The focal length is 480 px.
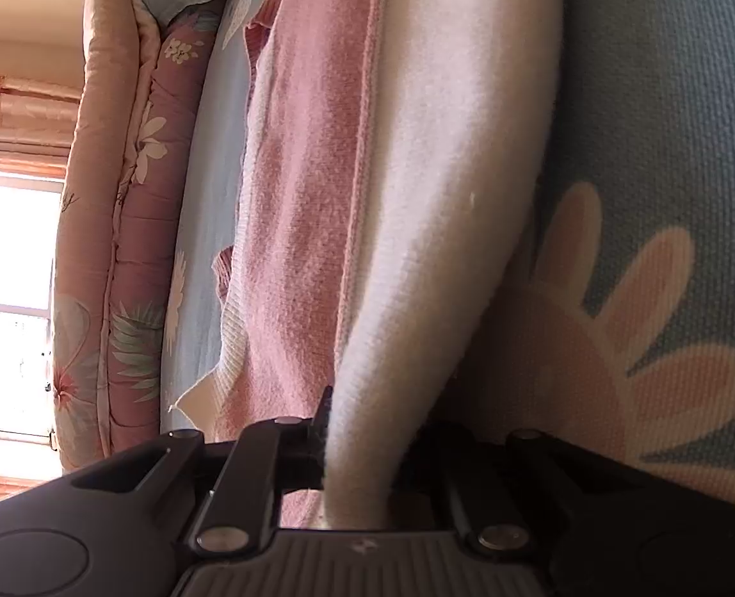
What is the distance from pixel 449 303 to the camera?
91 mm

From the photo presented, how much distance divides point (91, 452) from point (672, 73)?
939 mm

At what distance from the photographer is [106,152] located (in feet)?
2.363

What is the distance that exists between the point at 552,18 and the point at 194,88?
30.96 inches

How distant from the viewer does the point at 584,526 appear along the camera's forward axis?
60 mm

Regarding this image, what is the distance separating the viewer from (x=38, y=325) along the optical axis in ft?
6.786

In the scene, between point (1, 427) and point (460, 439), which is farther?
point (1, 427)

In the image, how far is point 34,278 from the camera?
80.28 inches

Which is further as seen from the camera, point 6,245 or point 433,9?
point 6,245

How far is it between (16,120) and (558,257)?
100.59 inches

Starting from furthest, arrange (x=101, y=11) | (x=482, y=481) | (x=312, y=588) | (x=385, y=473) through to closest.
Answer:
(x=101, y=11) → (x=385, y=473) → (x=482, y=481) → (x=312, y=588)

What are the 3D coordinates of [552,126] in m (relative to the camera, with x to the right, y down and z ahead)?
(0.040, -0.037, 0.094)

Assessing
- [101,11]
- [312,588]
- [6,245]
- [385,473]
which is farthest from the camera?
[6,245]

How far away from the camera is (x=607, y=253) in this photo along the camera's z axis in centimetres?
8.2

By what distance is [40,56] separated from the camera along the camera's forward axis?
71.95 inches

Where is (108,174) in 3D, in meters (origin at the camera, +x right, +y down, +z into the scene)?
(-0.450, -0.214, 0.727)

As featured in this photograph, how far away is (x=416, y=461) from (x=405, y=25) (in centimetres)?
11.9

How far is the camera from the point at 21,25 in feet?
5.266

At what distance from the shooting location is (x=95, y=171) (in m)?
0.712

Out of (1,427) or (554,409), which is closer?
(554,409)

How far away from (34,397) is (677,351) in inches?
109.13

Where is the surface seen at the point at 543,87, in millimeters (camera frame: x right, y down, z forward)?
(36, -43, 87)

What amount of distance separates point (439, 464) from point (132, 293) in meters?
0.770
